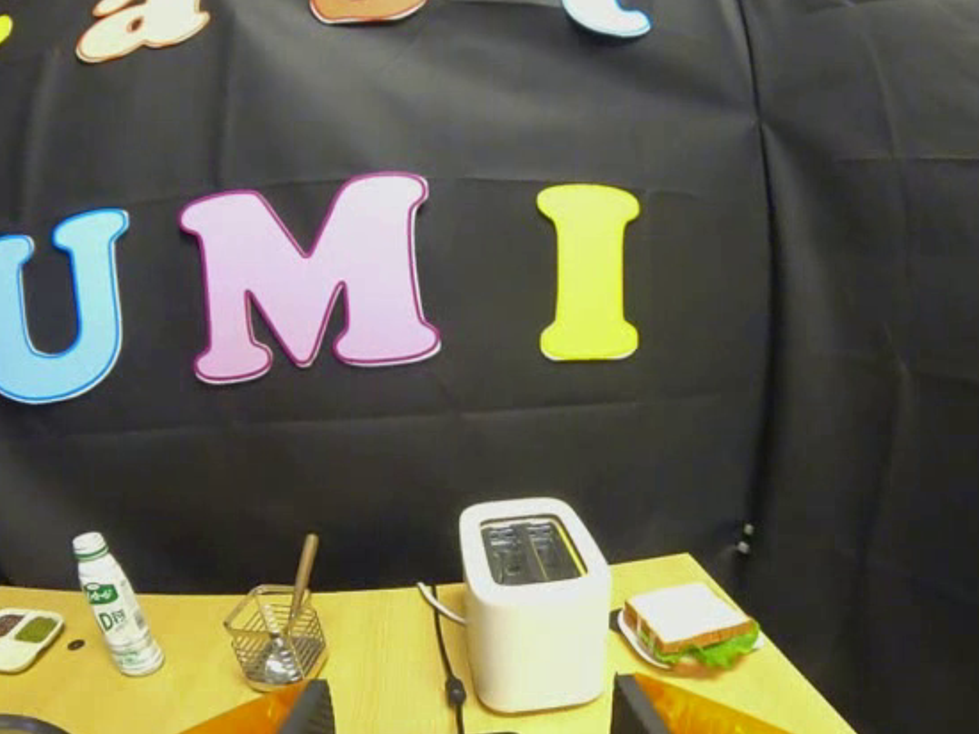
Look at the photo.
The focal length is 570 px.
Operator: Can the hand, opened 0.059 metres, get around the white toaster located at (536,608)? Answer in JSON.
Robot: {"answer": false}
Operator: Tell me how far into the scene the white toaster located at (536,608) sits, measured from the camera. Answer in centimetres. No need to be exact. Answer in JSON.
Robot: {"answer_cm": 46}
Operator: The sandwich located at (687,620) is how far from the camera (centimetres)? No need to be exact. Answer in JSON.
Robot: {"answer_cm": 55}
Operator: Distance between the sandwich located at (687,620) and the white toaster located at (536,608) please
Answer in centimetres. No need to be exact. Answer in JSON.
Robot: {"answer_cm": 21}
